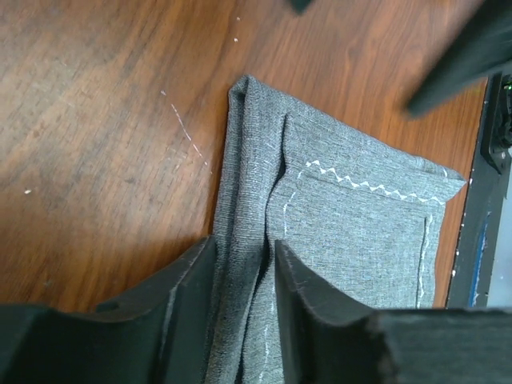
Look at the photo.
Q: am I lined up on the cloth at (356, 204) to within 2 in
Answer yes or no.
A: No.
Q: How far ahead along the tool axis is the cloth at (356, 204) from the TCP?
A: 61 mm.
